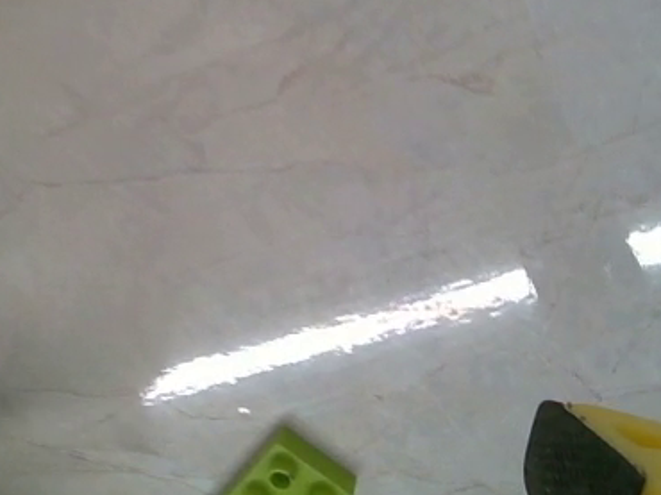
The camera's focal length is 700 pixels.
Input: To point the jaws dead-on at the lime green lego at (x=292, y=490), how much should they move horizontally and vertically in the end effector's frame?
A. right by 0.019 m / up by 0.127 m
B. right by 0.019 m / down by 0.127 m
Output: B
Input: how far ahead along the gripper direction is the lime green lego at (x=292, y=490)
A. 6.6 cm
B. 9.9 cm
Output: B
